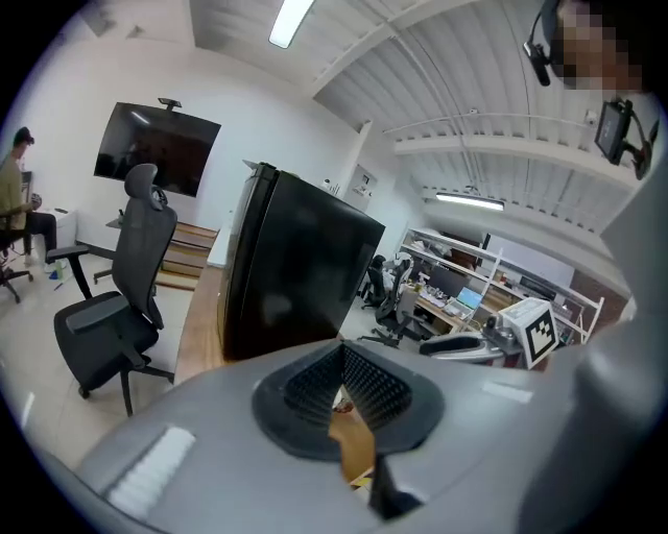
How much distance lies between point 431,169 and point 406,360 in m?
3.505

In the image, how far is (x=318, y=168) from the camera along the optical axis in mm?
1913

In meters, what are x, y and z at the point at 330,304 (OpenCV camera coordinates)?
(-0.020, 0.119, 0.459)

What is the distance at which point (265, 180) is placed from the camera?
0.247 meters

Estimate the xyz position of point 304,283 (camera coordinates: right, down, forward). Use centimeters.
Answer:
(-8.0, 4.7, 37.7)

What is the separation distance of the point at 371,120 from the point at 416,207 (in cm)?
222.6

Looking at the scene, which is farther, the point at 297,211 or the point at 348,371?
the point at 297,211

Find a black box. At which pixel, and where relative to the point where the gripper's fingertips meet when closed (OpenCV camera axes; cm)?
[292, 271], offset (-10.7, -3.6, 23.6)

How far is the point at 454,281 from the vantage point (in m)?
2.198

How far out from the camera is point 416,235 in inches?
141.14

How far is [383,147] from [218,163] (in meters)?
2.343

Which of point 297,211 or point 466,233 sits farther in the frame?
point 466,233

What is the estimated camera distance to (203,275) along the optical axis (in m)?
0.620

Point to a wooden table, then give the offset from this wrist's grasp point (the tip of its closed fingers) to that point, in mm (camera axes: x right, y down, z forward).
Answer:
(196, 318), offset (-468, 126, 292)

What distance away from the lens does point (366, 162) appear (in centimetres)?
209.6

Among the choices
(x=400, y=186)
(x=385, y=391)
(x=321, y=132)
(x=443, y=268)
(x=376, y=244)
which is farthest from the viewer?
(x=400, y=186)

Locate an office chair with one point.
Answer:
(115, 302)

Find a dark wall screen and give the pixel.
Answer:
(157,151)

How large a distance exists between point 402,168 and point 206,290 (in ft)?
11.397

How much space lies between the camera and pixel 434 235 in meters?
3.100

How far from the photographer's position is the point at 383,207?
2.631 m
